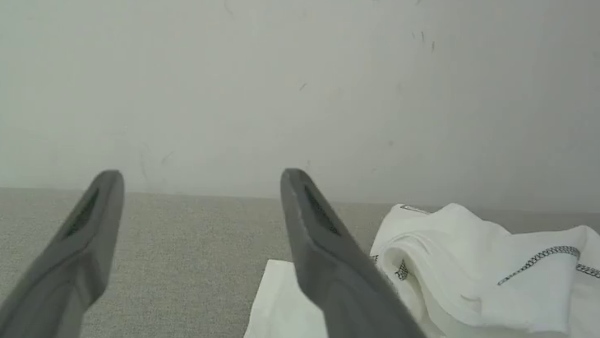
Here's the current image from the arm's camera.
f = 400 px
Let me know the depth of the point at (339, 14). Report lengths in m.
0.558 m
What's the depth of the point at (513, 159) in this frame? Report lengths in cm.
72.9 cm
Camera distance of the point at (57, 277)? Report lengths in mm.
66 mm
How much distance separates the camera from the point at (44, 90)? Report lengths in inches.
20.4 in
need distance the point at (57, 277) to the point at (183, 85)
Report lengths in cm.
52.7 cm
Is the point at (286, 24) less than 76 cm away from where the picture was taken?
yes
